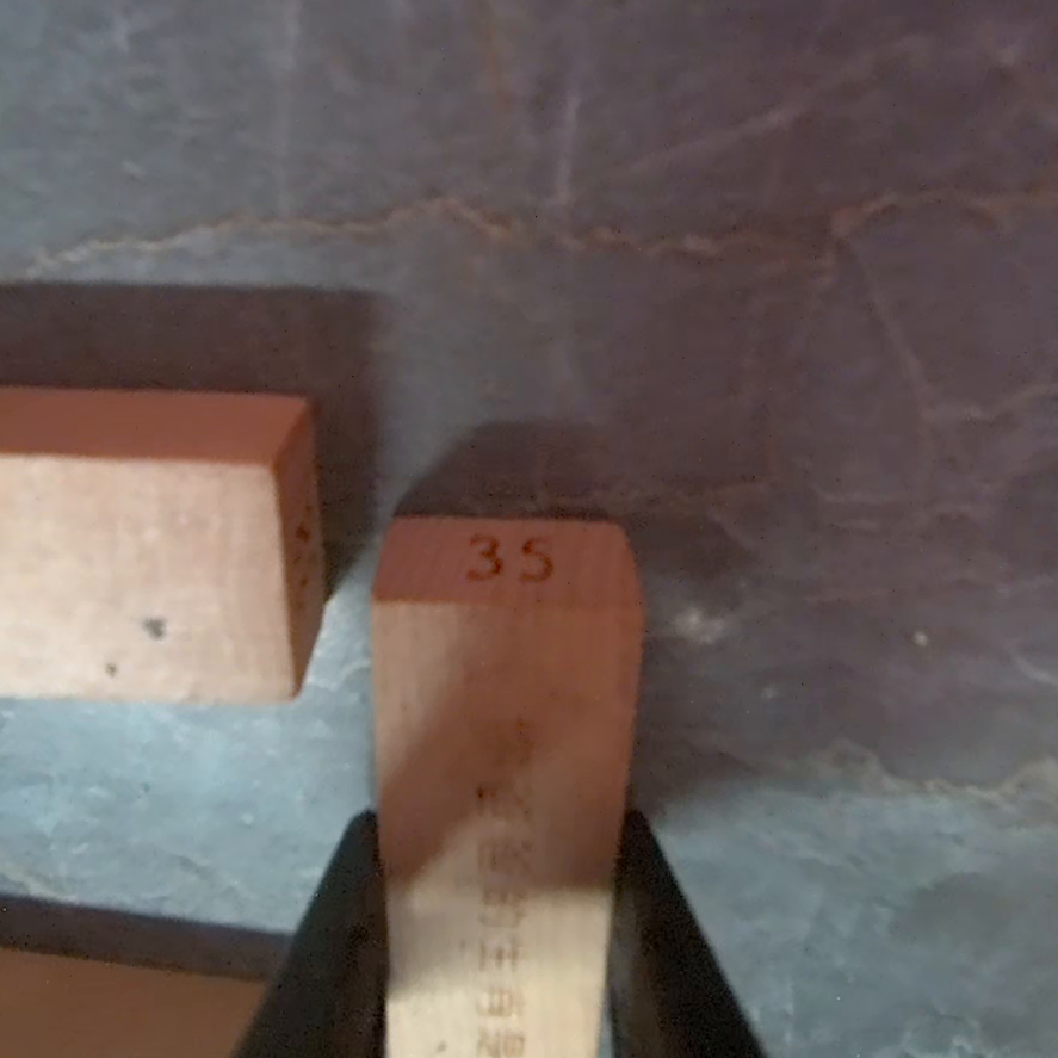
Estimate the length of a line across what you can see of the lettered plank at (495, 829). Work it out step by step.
Real size ≈ 2.4 cm
Edge pixels: (379, 829), (619, 829)
Apparent size = 619 - 379 = 240 px
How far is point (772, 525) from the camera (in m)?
0.085
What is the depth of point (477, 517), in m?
0.085
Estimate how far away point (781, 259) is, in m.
0.075
